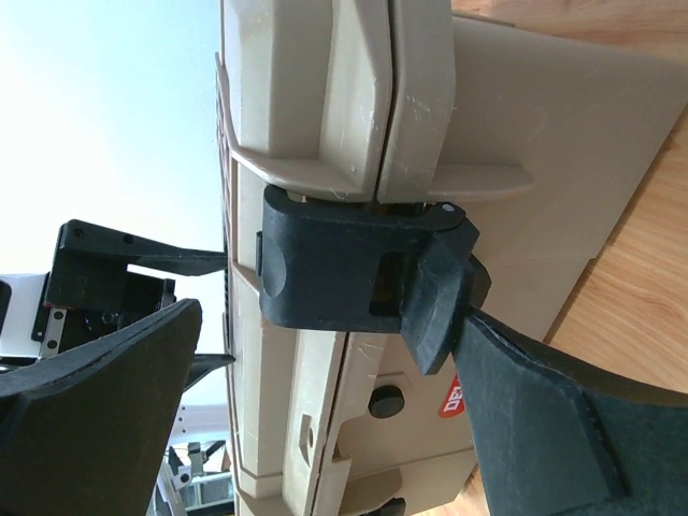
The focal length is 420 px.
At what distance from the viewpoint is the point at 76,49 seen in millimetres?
705

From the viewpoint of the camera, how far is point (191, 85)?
0.78 meters

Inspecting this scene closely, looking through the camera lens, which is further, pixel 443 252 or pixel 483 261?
pixel 483 261

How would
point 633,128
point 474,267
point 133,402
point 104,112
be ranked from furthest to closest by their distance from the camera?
point 104,112 → point 633,128 → point 474,267 → point 133,402

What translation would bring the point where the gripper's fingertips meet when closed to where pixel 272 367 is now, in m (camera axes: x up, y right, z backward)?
(-0.040, -0.030, -0.075)

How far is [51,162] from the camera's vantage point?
76.3 centimetres

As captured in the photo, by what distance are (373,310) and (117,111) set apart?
792mm

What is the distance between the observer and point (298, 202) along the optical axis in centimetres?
13.7

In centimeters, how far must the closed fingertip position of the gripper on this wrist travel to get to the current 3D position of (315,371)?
6.9

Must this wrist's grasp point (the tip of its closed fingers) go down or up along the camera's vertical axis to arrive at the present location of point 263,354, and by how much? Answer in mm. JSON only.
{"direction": "down", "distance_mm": 32}

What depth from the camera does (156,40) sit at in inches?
28.78

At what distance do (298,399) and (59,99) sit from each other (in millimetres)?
770

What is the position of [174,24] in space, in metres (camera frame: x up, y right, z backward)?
(0.408, -0.293, -0.729)

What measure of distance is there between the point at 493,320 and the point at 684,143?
0.575ft

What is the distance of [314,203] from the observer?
5.71 inches

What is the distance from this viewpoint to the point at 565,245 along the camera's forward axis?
235 mm

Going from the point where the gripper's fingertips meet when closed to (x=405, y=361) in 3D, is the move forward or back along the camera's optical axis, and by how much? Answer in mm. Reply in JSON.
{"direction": "forward", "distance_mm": 97}

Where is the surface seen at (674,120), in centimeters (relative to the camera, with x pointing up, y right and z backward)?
(6.7, 16.7, -20.7)

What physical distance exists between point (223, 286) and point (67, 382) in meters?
0.90

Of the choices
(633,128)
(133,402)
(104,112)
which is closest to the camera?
(133,402)

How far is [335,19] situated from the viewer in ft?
0.43

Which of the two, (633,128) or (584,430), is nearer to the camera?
(584,430)

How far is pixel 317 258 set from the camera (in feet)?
0.45

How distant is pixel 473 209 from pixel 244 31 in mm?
120

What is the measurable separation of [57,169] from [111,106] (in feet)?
0.51

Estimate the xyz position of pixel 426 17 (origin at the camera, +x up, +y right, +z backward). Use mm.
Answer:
(72, 26, -126)

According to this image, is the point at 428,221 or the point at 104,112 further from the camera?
the point at 104,112
